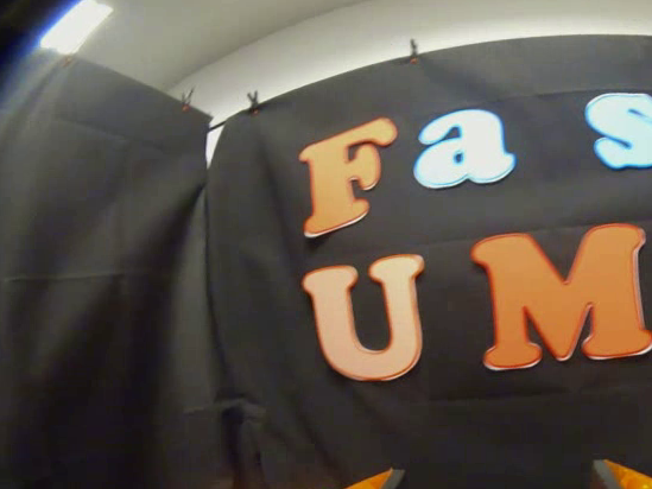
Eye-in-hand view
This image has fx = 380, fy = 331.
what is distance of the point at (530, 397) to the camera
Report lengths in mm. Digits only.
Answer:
668
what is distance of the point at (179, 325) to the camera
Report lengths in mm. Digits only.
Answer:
969
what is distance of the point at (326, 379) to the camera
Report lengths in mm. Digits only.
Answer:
939
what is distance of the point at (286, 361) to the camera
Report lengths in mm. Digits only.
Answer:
1010
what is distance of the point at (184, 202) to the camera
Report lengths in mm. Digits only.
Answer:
1084
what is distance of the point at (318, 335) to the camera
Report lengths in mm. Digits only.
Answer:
966
